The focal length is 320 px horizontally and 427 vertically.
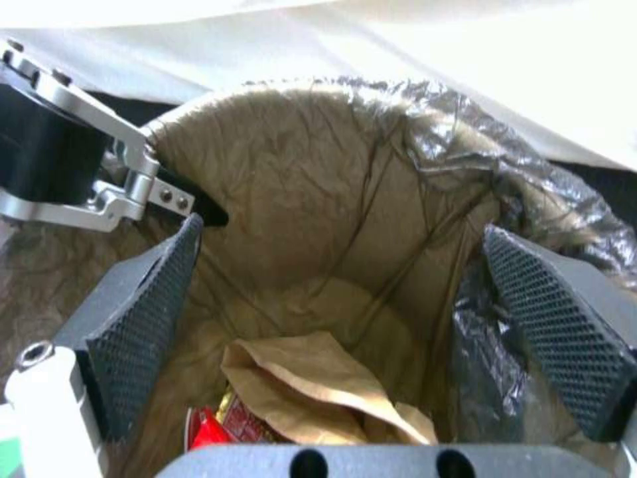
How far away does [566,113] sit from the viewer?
11.78 inches

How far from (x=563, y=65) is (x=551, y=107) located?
0.028 m

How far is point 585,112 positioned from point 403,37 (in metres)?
0.180

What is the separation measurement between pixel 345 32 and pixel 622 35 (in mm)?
245

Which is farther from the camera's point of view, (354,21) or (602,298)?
(354,21)

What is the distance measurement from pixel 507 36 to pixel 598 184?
166mm

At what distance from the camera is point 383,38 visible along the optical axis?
0.286m

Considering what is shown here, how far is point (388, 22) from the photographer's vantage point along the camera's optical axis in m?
0.281

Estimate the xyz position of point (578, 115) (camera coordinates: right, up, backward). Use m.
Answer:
(0.243, 0.087, -0.298)

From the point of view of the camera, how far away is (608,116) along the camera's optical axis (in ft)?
0.973

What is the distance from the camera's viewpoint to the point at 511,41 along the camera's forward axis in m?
0.286

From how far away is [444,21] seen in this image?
0.282 m

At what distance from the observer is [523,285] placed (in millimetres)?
100

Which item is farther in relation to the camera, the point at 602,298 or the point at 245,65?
the point at 245,65

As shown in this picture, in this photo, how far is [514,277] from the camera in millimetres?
105

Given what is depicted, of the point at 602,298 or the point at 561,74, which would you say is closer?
the point at 602,298

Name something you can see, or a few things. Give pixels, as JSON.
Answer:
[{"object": "red wrapper", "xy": [212, 425]}, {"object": "tan paper bag", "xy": [312, 386]}]

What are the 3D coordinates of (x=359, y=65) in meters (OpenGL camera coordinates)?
(0.038, 0.120, -0.295)
